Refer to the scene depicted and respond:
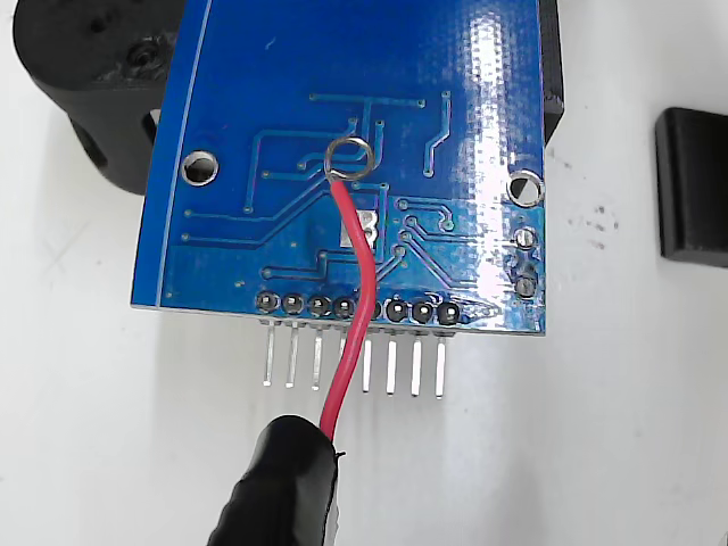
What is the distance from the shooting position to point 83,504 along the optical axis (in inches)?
8.55

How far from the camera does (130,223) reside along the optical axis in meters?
0.242

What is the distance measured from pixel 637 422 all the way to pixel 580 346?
30 millimetres

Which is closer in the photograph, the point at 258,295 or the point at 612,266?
the point at 258,295

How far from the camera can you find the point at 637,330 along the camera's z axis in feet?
0.768

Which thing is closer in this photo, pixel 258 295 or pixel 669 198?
pixel 258 295

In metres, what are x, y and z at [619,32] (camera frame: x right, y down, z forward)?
(0.086, -0.089, 0.263)

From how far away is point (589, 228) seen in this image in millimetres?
243

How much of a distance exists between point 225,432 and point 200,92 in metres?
0.104

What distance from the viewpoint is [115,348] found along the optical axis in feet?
0.757

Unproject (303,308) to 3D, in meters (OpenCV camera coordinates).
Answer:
(-0.016, 0.006, 0.156)

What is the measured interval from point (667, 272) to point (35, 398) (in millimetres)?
208

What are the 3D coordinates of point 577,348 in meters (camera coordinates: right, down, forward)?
(0.058, 0.022, 0.233)

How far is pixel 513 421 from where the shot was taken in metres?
0.227

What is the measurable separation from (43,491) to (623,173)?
0.709 feet

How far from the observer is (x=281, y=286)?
0.515 ft

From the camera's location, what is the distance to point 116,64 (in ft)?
0.595

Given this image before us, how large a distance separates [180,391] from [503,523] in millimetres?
104

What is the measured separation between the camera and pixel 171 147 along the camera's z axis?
16.6 cm
